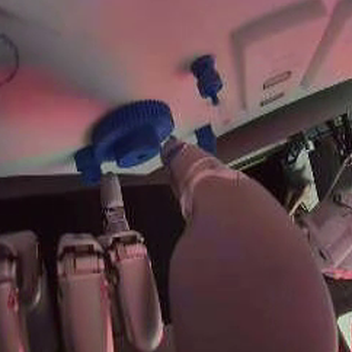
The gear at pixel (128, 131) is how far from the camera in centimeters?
12.3 cm
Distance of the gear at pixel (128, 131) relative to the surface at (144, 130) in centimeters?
1.1 cm
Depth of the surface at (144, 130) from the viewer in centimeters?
12.8 cm
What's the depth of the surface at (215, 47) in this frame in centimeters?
9.7 cm
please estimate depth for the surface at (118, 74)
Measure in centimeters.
8.9 cm
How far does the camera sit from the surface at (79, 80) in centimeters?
8.0 cm
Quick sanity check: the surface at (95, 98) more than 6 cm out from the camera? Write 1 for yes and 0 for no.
1
